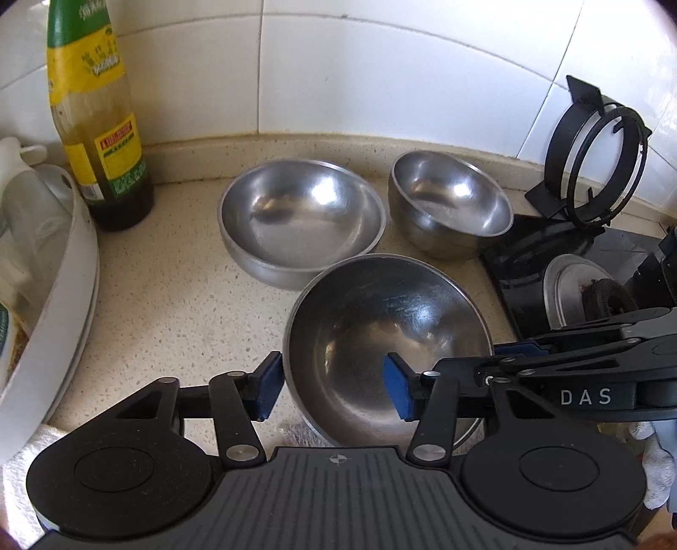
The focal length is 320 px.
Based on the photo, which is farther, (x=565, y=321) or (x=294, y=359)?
(x=565, y=321)

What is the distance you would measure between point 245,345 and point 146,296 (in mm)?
92

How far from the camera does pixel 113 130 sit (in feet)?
0.58

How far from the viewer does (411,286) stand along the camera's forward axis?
0.18 m

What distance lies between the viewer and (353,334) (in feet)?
0.60

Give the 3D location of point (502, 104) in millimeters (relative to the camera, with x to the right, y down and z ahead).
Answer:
(192, -213, 287)

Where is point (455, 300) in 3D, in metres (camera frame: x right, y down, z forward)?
(0.070, 0.007, 0.177)

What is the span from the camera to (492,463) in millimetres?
53

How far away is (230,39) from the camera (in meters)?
0.20

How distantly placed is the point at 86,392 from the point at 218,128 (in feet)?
0.86

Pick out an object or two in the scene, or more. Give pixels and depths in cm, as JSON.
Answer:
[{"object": "wide bowl", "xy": [302, 222], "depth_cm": 24.0}, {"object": "sauce bottle", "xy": [99, 122], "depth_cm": 16.1}, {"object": "deeper bowl", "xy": [450, 207], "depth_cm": 28.0}]

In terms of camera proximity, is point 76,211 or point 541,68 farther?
point 541,68

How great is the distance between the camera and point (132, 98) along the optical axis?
0.21 m

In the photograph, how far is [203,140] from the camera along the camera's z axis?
273mm

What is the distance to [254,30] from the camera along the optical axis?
196 millimetres

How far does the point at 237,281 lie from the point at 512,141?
367mm

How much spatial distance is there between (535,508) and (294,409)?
6.50 inches

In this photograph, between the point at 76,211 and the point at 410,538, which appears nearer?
the point at 410,538
